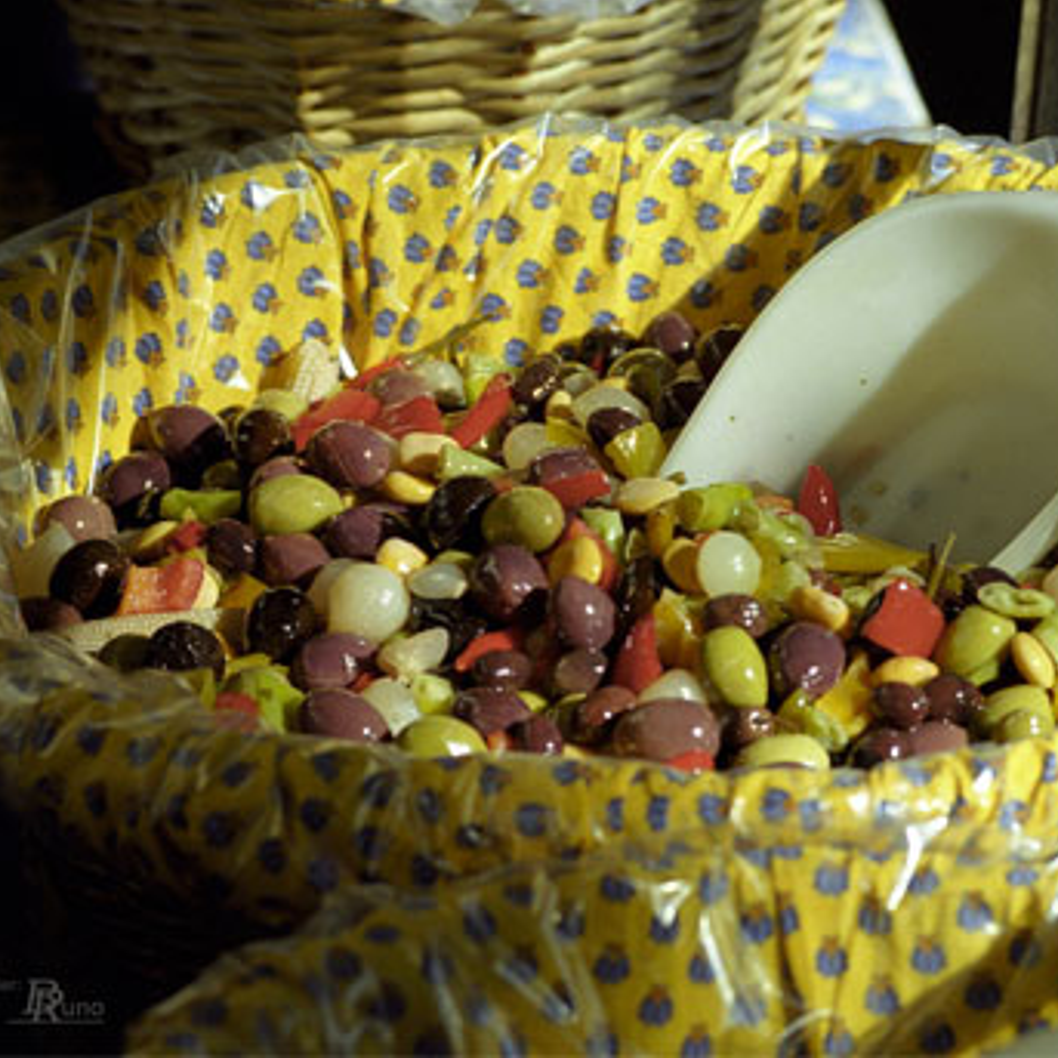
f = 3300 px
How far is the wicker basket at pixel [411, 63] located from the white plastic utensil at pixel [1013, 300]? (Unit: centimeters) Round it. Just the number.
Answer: 21
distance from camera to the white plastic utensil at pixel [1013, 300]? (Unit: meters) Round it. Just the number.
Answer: 0.94
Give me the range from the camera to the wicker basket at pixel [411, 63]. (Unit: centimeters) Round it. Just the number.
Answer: 103
